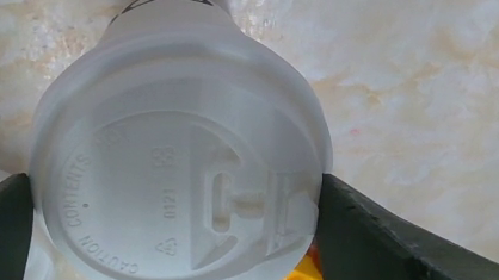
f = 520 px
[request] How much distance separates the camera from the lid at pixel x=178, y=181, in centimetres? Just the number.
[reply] 13.4
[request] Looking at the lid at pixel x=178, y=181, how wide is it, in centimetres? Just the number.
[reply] 8.3
